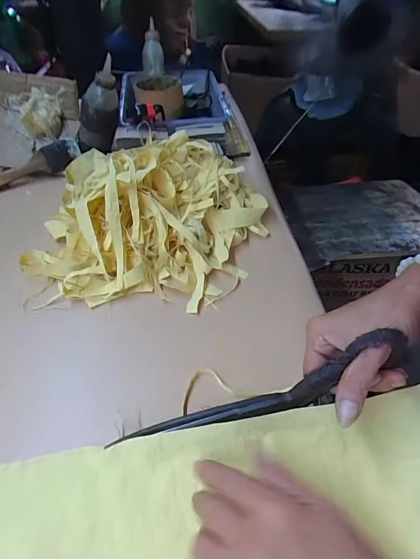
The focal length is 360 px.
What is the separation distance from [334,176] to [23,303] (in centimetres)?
158.0

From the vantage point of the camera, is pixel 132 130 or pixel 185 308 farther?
pixel 132 130

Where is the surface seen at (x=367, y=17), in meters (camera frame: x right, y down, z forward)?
(0.301, -0.501, 0.681)

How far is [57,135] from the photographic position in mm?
537

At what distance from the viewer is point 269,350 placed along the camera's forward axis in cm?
35.6

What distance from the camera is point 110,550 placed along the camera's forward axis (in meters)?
0.228

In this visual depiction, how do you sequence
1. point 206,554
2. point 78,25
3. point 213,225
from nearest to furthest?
point 206,554
point 213,225
point 78,25

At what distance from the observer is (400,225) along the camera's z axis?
27.61 inches

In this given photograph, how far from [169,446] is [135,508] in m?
0.045

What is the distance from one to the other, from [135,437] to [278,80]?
1.499 m

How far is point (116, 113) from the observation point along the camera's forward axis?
0.510 meters

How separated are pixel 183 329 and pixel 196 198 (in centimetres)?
15.5

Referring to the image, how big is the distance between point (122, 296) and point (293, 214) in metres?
0.459

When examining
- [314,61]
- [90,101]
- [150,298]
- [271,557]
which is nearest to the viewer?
[271,557]

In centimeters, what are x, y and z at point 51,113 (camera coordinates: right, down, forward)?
(-22.5, -23.5, 50.4)

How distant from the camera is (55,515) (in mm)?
237

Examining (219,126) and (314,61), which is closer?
(219,126)

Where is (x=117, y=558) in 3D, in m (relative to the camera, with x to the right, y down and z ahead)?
(-0.058, 0.177, 0.225)

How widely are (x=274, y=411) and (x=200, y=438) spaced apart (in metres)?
0.059

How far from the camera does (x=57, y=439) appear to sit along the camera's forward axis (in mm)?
351

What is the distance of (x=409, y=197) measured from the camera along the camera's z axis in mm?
783

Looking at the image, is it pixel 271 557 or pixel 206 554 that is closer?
pixel 271 557

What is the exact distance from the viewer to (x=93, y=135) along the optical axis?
520mm
